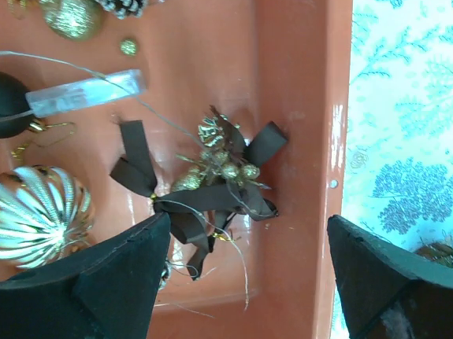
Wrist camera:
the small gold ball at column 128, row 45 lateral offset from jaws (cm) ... left: 9.5
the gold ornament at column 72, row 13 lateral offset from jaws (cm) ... left: 12.2
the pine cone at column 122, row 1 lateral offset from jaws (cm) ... left: 8.8
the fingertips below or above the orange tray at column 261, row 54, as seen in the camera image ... below
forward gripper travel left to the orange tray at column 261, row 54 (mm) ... 163
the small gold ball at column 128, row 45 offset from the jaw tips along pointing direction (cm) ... 15.2
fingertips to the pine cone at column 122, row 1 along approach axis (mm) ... 149
